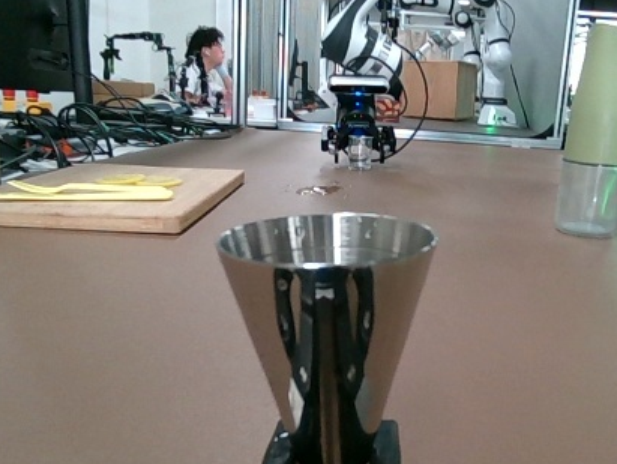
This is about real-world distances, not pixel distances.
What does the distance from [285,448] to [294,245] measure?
0.164 feet

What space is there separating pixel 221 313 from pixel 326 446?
278 mm

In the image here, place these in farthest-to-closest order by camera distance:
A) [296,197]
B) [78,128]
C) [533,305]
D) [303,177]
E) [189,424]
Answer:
[78,128] > [303,177] > [296,197] > [533,305] > [189,424]

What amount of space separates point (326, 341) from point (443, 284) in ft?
1.190

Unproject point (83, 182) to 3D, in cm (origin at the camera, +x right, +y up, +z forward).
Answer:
(-27.4, 6.1, 74.8)

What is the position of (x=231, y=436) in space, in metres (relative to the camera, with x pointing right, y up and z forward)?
(-0.032, -0.087, 0.252)

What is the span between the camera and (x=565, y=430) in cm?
25.4

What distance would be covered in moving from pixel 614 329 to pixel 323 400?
1.084 ft

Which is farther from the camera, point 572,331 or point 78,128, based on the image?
point 78,128

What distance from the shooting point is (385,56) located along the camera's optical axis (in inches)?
46.35

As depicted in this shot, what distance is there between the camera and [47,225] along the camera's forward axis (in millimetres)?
590

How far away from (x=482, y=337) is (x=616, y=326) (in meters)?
0.103

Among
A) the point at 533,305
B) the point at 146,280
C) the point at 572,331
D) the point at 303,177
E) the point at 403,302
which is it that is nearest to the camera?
the point at 403,302

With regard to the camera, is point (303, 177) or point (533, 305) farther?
point (303, 177)

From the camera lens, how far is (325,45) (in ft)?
3.860

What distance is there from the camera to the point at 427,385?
0.295 meters

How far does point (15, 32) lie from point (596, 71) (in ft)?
3.810

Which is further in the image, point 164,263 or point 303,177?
point 303,177

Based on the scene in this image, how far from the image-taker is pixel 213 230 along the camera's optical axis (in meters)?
0.602

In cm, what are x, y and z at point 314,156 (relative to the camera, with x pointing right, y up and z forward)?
(1.6, 16.2, 127.1)

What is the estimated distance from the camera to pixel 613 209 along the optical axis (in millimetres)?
626

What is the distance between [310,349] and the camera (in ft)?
0.357

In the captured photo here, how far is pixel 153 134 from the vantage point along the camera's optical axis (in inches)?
56.31
